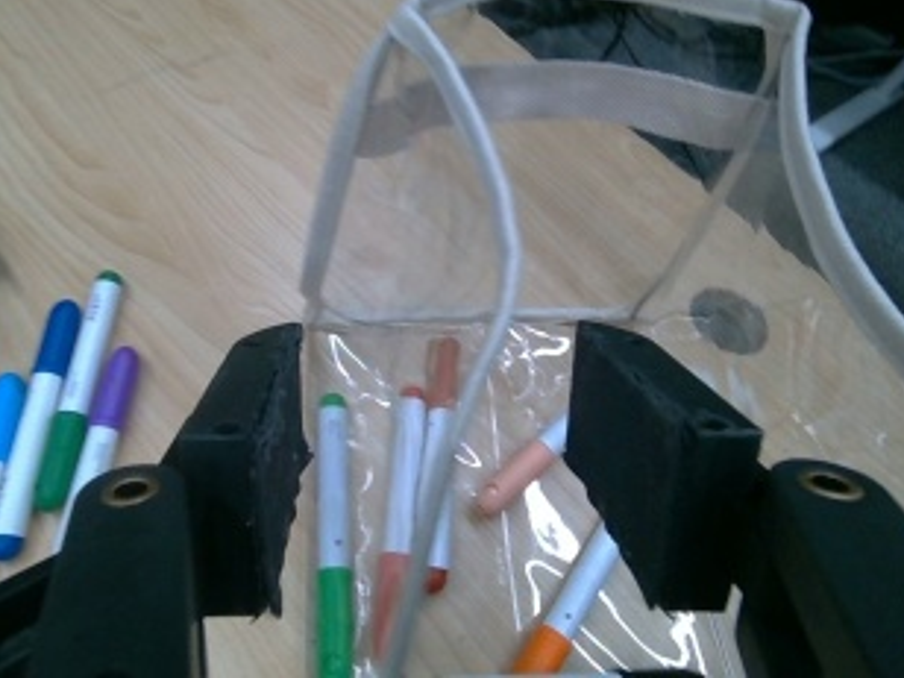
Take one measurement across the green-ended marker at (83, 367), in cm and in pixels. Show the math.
Physical size ≈ 12.9 cm
Edge pixels: (47, 508), (108, 272)
Apparent size = √((108 - 47)² + (508 - 272)²) = 244 px
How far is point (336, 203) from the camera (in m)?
0.252
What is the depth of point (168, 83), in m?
0.465
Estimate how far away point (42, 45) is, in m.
0.473
